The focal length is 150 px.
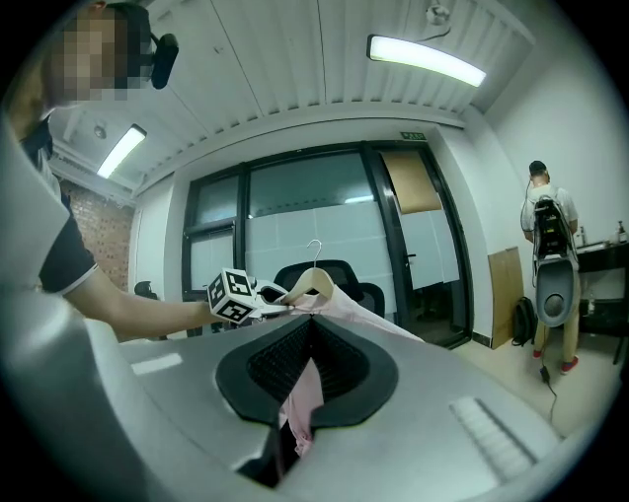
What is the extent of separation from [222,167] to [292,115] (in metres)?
1.16

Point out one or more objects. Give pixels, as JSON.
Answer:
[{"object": "hanger", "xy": [312, 282]}]

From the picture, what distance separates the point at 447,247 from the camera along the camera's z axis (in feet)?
4.33

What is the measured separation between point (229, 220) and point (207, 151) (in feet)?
3.24

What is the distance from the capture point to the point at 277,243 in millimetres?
1571

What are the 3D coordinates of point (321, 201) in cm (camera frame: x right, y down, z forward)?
(7.7, -55.1, 160.5)

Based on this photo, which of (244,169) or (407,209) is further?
(244,169)

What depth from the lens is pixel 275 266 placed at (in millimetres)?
1539

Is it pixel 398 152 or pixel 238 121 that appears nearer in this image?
pixel 238 121

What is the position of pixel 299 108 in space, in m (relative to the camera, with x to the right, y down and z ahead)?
(-0.169, -1.602, 1.277)

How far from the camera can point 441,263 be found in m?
1.31

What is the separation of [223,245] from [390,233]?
185.1cm

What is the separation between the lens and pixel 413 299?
132.2 cm

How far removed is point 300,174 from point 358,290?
1.65 metres

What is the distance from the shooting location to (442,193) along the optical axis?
4.538 ft

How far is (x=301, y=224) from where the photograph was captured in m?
1.57

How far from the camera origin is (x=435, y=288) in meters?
1.31

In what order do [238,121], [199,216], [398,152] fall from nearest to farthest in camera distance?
[238,121], [398,152], [199,216]
